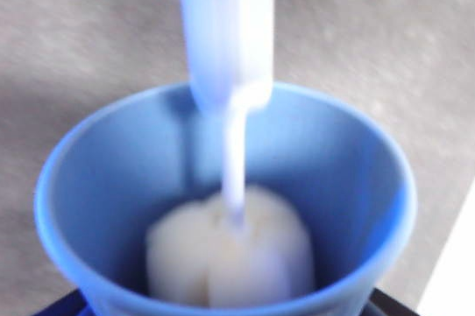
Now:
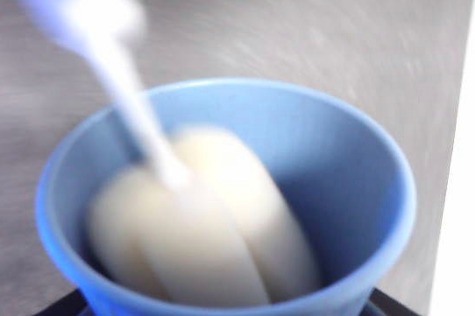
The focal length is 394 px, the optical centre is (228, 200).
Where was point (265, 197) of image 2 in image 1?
hidden
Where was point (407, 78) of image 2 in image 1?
[433, 165]
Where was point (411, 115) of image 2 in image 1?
[425, 199]
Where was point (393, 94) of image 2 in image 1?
[418, 177]
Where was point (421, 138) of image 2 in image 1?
[426, 221]
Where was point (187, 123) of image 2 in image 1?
hidden
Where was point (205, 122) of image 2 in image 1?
hidden
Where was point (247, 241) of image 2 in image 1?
hidden
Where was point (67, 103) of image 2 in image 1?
hidden
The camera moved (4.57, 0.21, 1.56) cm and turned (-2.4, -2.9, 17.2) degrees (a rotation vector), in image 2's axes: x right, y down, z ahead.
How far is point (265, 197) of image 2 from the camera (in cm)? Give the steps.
Match in image 1: hidden, so can't triangulate
Estimated depth ~ 11.6 cm
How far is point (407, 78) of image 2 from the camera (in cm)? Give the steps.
Match in image 1: (433, 165)
Lens distortion: small
With the camera's turn undone = (433, 165) rotated by (2.4, 2.9, -17.2) degrees = (438, 83)
Disparity in x = 438 - 407 = 31 px
Pixels from centre = 438 - 228 = 210 px
Depth = (focal length * move right - pixels from centre * move ahead) / disparity = (394 * 4.57 - 210 * 1.56) / 31 = (1800.58 - 327.6) / 31 = 1472.98 / 31 = 47.5 cm
